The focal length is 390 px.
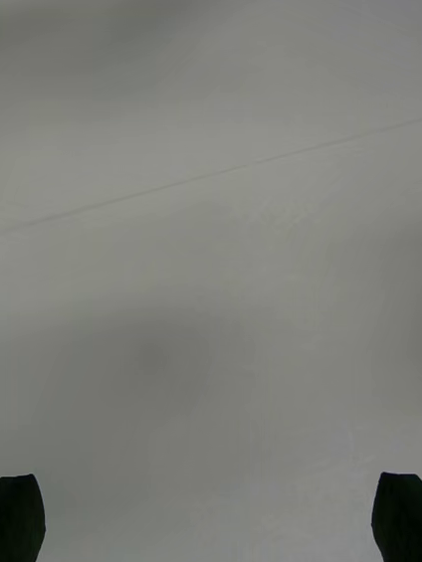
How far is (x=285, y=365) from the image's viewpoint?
0.313 meters

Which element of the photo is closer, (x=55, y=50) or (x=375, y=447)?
(x=375, y=447)

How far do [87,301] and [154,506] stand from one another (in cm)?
17.9

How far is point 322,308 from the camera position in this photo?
32.2 cm

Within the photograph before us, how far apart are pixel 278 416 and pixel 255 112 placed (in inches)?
11.13

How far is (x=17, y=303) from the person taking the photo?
35.7 centimetres

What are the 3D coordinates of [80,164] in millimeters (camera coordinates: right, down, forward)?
(-132, -118, 394)

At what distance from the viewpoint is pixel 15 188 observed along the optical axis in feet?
1.297

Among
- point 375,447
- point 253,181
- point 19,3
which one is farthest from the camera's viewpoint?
point 19,3

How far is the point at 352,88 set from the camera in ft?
1.254

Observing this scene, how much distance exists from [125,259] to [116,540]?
0.752 feet

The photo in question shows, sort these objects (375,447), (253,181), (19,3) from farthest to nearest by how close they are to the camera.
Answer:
(19,3), (253,181), (375,447)

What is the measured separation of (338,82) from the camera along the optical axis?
1.266 ft

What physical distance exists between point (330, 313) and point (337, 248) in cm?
5.8

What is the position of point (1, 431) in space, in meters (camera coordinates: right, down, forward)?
(-0.179, 0.129, 0.323)

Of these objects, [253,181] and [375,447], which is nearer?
[375,447]

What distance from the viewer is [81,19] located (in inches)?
17.91

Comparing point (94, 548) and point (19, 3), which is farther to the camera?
point (19, 3)

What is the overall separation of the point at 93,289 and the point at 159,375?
0.328 feet

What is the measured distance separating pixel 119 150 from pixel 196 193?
3.75 inches

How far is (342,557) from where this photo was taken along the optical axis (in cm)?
26.9

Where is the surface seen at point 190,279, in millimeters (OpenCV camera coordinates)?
(-18, -2, 344)

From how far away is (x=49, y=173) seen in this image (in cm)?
39.6
